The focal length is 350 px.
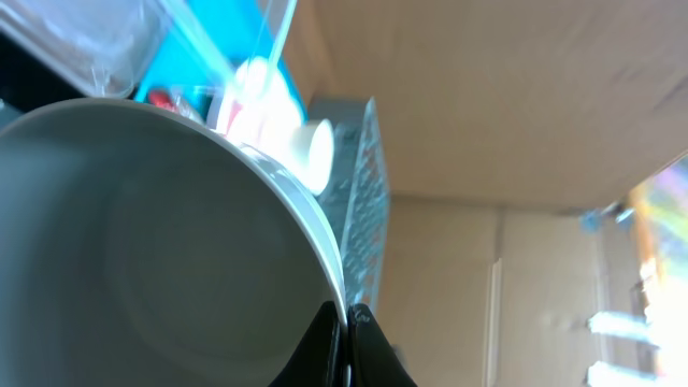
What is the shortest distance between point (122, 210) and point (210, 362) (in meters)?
0.07

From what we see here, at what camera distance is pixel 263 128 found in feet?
1.13

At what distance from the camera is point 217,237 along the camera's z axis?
0.447 ft

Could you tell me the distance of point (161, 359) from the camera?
0.449ft

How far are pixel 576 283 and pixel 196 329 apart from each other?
4.117 ft

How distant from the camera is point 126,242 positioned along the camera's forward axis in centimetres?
13.6

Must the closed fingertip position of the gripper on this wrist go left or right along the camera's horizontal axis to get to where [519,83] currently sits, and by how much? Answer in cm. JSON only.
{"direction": "right", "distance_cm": 33.7}

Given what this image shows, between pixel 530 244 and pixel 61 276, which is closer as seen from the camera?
pixel 61 276

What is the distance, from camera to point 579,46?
0.57m

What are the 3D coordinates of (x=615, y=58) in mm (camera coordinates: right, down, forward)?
(454, -228, 581)

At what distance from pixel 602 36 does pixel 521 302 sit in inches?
32.31

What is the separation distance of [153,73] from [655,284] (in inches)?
53.65

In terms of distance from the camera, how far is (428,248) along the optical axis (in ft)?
3.96

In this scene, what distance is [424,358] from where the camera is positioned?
1.07m

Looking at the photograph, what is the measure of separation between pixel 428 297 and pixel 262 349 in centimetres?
108.1

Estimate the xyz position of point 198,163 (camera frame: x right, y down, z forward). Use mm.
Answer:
(-51, -11, 122)

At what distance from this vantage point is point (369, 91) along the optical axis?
0.76m

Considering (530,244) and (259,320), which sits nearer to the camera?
(259,320)

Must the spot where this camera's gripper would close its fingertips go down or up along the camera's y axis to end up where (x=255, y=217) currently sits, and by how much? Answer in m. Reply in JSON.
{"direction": "up", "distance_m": 0.025}

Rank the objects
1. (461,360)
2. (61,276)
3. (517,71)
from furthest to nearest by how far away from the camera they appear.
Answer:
(461,360) → (517,71) → (61,276)

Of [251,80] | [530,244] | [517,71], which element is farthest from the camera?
[530,244]

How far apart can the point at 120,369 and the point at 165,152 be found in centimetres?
8.3

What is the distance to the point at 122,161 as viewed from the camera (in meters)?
0.12

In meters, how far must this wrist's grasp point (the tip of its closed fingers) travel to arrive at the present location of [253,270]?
0.06

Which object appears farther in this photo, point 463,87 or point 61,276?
point 463,87

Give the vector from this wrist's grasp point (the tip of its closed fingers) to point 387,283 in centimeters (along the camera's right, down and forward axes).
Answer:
(14.4, 26.5, 108.0)

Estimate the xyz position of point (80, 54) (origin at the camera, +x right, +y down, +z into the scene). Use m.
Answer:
(-0.153, -0.081, 0.200)
